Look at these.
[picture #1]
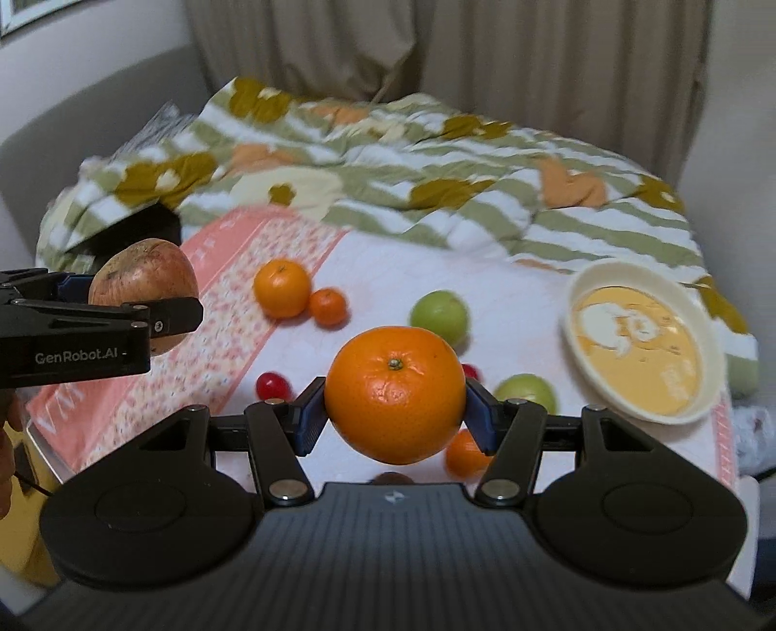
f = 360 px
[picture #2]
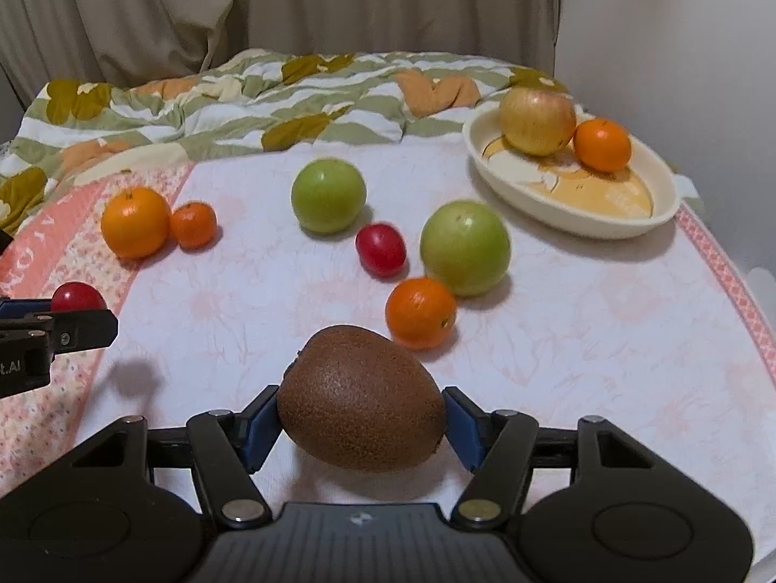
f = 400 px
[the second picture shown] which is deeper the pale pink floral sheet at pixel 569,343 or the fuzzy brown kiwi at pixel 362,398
pale pink floral sheet
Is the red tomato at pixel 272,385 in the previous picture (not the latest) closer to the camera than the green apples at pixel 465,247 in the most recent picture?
no
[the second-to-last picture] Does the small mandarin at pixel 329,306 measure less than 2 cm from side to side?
no
